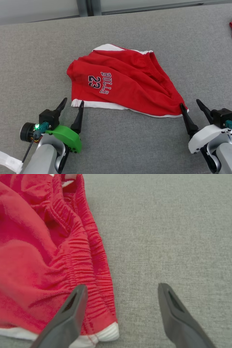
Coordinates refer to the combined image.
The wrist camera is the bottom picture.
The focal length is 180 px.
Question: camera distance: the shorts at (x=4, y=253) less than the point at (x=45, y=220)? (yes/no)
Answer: Yes.

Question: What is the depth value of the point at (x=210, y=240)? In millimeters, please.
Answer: 165 millimeters.

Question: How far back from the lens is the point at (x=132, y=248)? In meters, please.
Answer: 0.165 meters.

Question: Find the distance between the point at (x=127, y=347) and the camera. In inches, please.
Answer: 4.2 inches.

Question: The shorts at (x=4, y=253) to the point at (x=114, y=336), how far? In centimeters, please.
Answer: 9.1 centimeters.

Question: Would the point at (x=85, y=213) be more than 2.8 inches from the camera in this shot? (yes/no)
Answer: Yes.

